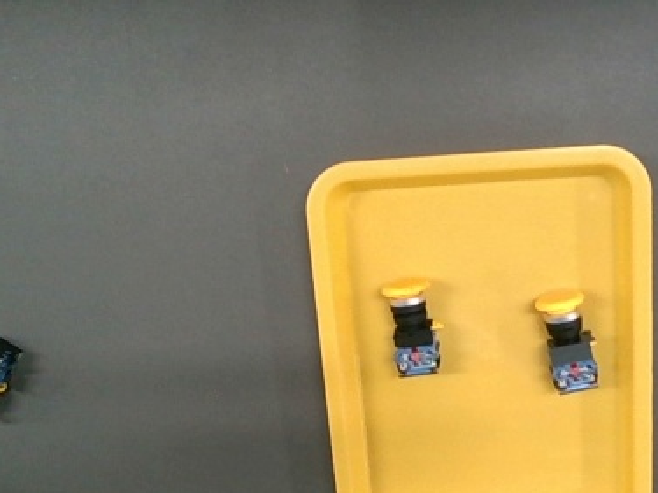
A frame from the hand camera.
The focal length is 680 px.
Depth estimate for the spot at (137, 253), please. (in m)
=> about 0.62 meters
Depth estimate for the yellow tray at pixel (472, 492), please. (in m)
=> about 0.58 meters
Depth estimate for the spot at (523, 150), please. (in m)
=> about 0.53 meters
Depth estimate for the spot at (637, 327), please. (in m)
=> about 0.50 meters
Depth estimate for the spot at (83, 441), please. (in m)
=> about 0.65 meters
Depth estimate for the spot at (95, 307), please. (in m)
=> about 0.63 meters
